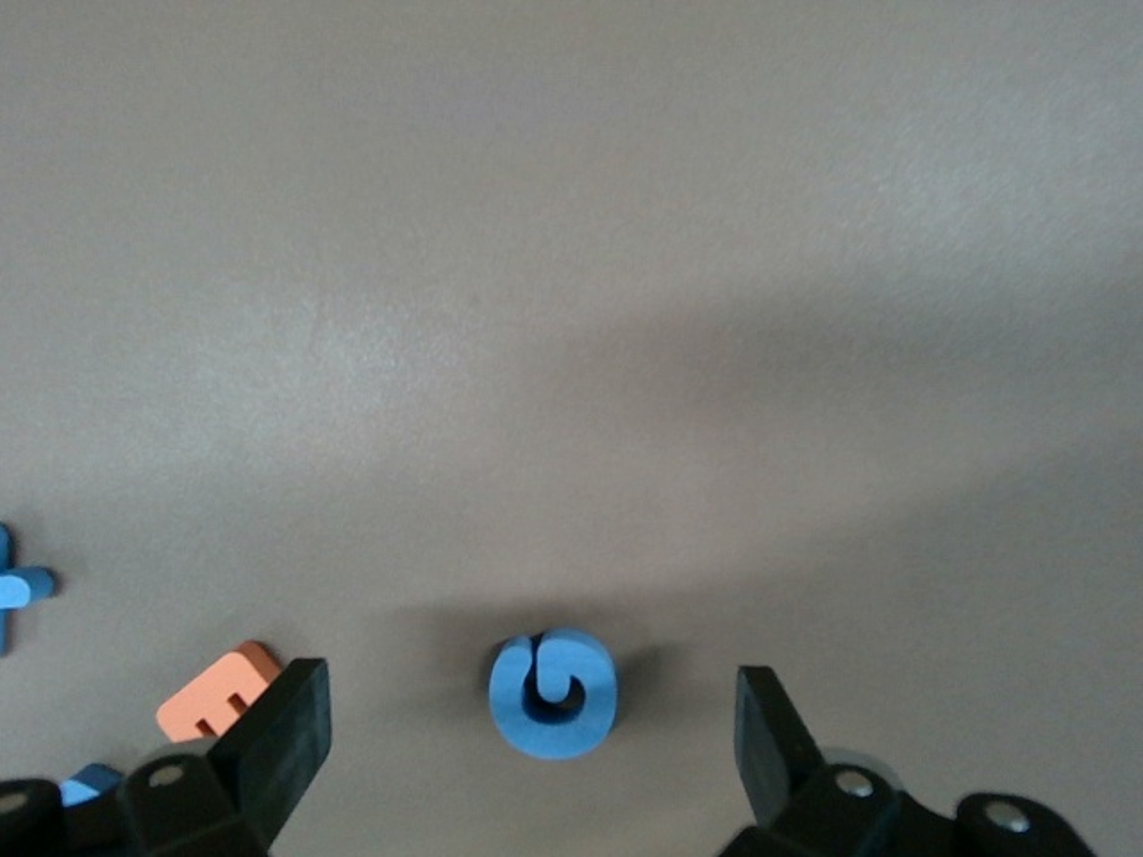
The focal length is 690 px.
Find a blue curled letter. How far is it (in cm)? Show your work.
Location: (533, 679)
Edges: (553, 631), (553, 759)
Size in pixels = 759 - 631 = 128 px
Physical size ≈ 3.3 cm
Distance from the camera = focal length · physical size / size in pixels = 690 · 3.3 / 128 = 17.8 cm
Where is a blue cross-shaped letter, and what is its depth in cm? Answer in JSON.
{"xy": [22, 584], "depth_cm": 17.8}
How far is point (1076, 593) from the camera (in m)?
0.17
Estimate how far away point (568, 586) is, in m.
0.18
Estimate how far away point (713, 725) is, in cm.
17.8
